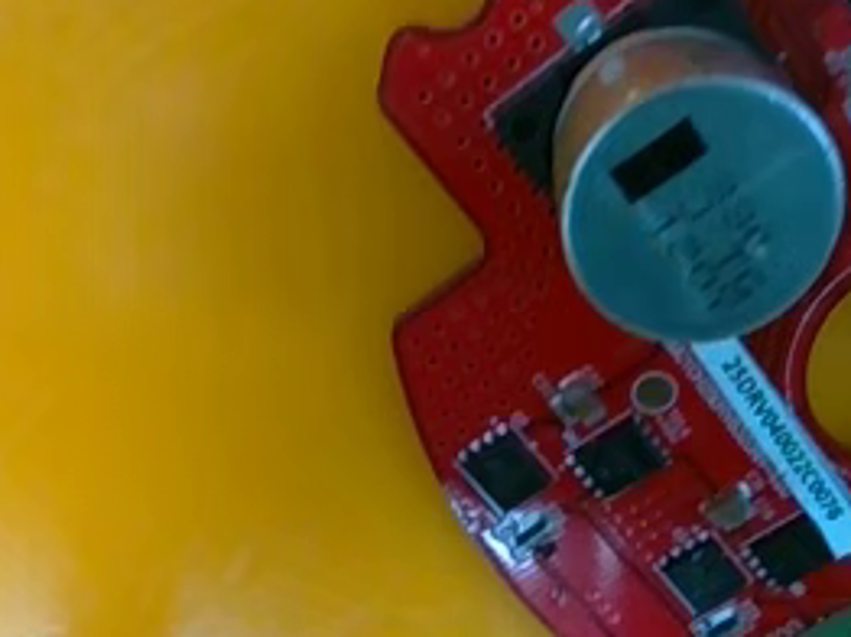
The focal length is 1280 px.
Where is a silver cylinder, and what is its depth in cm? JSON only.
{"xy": [673, 183], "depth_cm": 7.2}
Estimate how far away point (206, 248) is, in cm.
9.4
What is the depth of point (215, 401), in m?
0.10
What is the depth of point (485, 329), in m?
0.10
